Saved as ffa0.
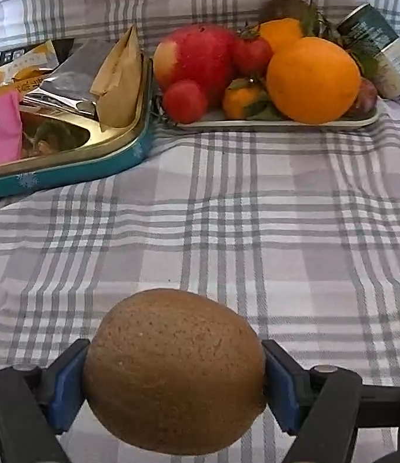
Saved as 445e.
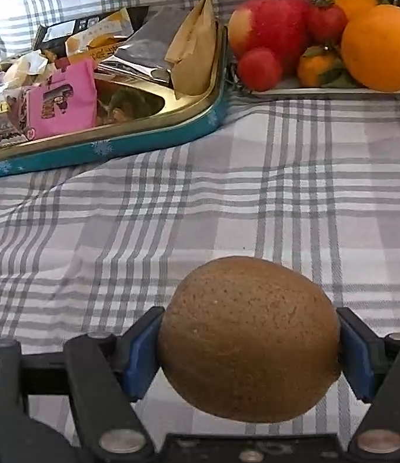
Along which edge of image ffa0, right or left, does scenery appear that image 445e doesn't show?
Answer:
right
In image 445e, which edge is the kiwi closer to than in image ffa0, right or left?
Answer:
right
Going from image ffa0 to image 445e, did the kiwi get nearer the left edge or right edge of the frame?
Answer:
right edge
